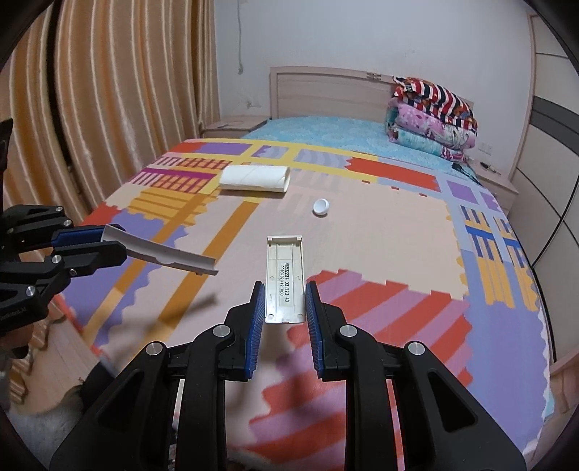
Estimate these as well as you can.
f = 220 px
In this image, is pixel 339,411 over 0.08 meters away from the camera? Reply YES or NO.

YES.

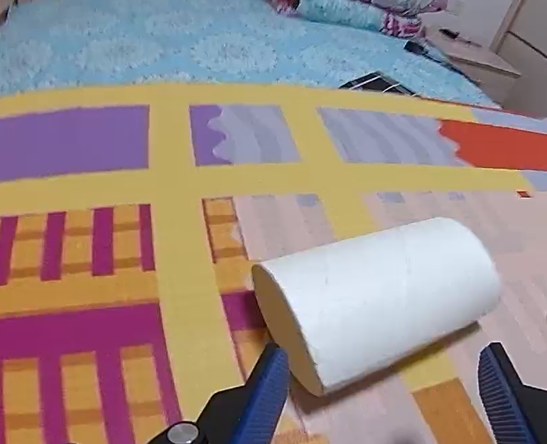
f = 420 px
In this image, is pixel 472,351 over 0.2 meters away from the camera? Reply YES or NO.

NO.

